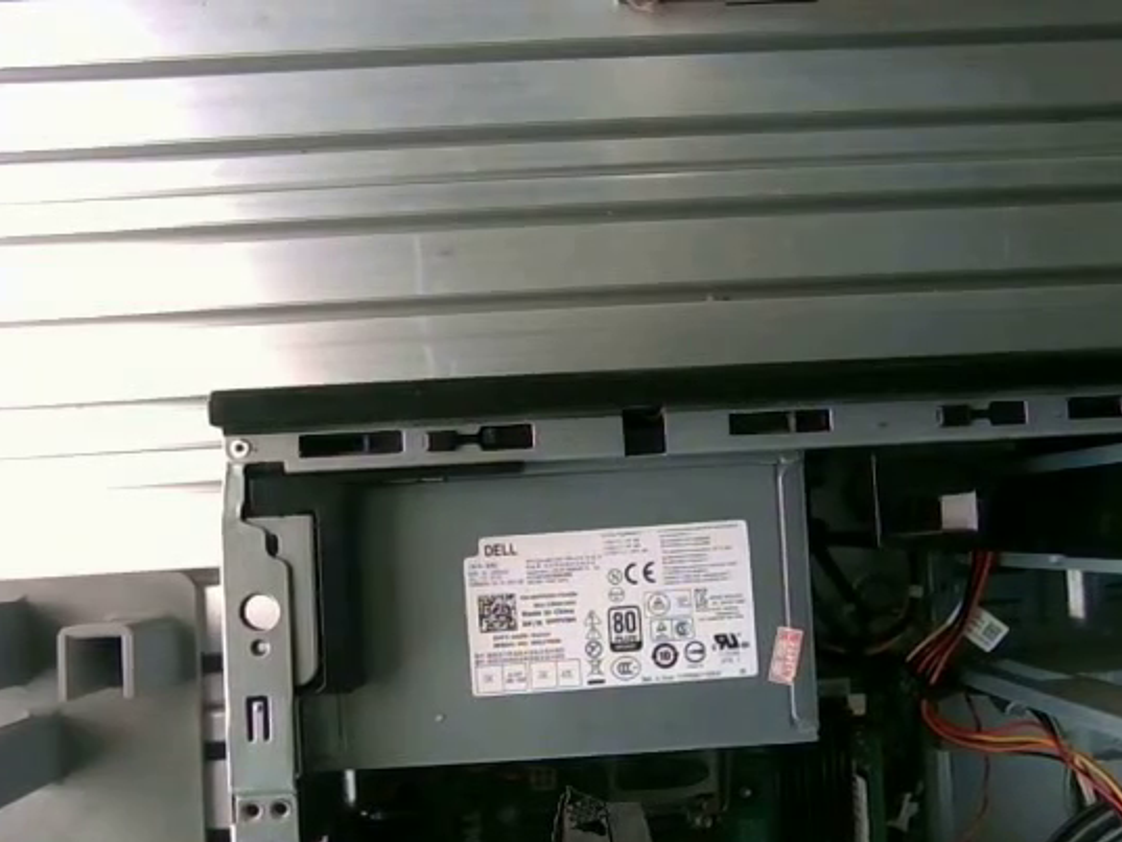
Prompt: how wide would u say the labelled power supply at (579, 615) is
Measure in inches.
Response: 3.0in

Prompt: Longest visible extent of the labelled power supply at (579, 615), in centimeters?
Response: 12.1cm

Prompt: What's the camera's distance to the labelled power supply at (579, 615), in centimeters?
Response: 22.4cm

